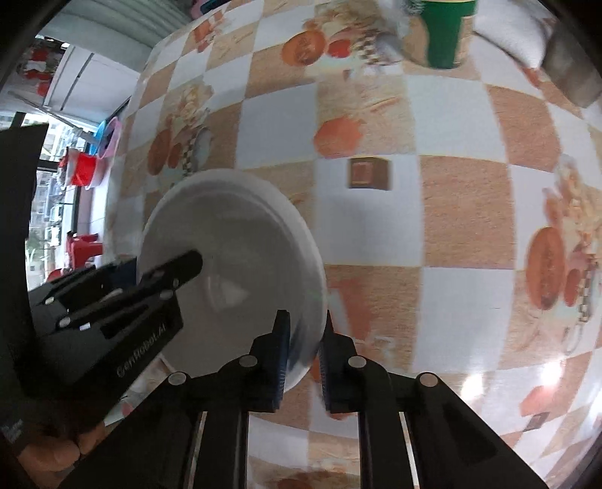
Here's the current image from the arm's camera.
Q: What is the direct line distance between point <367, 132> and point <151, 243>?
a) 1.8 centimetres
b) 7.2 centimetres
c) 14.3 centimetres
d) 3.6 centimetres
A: c
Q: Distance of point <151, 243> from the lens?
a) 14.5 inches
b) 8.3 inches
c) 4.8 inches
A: c
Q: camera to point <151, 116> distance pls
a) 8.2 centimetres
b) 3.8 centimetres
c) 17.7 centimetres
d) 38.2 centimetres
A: c
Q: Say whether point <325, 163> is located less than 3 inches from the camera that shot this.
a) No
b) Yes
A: a
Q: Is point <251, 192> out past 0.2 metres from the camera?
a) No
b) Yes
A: a
